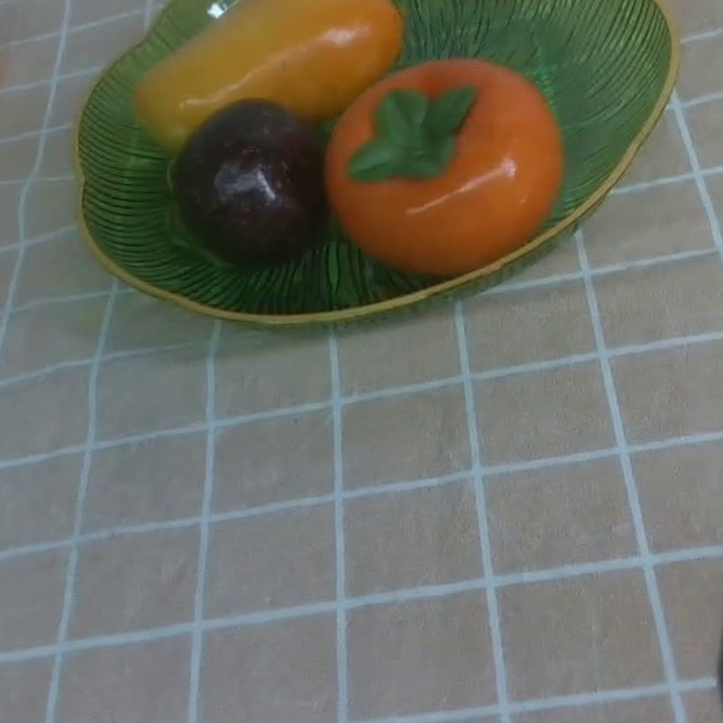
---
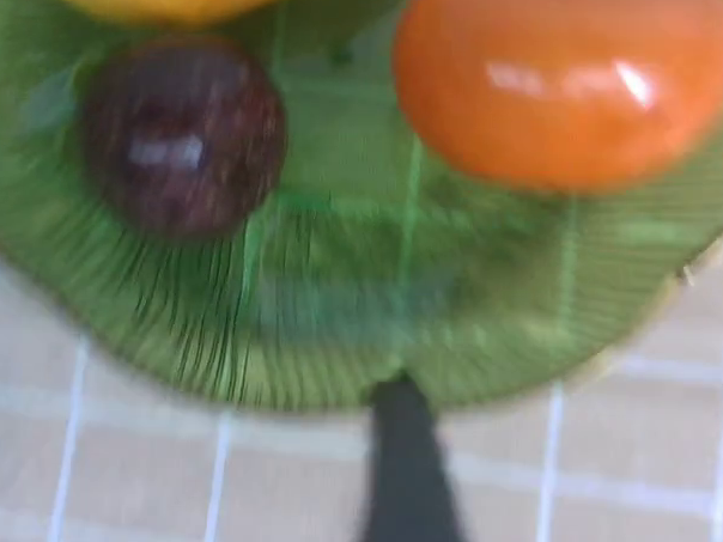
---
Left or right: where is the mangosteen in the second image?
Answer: left
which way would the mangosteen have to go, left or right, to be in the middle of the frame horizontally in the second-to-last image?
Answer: right
